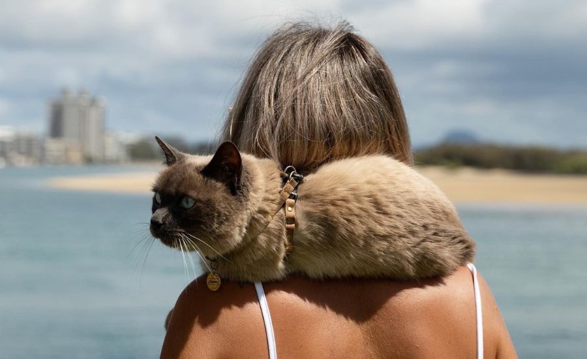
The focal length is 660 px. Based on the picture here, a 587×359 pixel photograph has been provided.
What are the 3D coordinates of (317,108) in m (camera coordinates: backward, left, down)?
(-2.10, -0.08, -0.23)

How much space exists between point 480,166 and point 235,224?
2083 inches

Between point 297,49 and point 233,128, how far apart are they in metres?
0.36

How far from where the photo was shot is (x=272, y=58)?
226 cm

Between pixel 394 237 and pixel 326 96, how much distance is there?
21.2 inches

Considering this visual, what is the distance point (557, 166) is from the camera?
5103 centimetres

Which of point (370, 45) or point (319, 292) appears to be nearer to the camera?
point (319, 292)

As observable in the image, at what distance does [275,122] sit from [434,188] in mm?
541

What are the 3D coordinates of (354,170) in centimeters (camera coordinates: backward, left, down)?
(-199, -18, -3)

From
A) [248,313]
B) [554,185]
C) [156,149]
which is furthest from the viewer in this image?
[554,185]

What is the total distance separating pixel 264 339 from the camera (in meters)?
1.69

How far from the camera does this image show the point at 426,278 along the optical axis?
6.34 feet

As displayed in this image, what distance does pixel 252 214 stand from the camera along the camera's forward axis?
195cm

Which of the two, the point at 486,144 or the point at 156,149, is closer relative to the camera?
the point at 156,149

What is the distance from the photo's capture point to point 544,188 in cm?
4019

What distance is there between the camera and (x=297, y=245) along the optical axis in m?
1.90

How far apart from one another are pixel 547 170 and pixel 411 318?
53503 millimetres

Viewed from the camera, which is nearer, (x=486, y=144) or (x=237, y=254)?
(x=237, y=254)

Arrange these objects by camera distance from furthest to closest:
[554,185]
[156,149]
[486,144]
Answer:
[486,144], [554,185], [156,149]

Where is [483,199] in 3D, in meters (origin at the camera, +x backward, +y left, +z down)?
(-35.12, -10.13, 1.06)

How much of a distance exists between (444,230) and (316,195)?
400 mm

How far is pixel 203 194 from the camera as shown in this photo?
2.01 meters

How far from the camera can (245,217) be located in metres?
1.94
